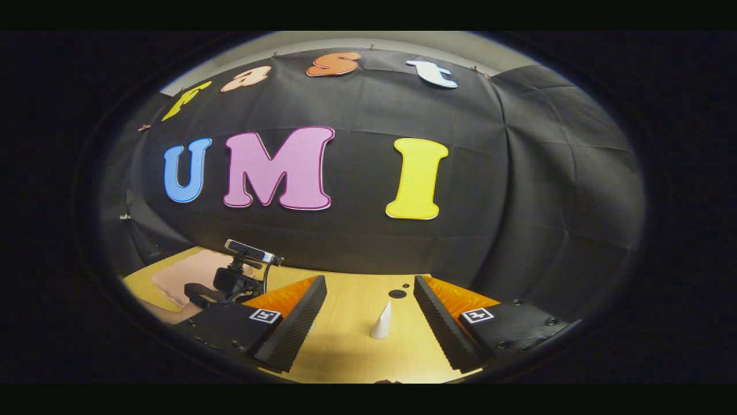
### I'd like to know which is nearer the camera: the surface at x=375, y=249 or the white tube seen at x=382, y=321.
The white tube seen at x=382, y=321

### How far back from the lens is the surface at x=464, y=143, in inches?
16.6 in

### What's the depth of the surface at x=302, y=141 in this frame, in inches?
15.4 in

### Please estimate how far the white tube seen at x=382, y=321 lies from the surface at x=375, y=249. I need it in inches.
11.1 in

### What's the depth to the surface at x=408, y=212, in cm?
49.3 cm

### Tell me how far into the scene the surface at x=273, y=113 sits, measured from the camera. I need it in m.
0.348 m

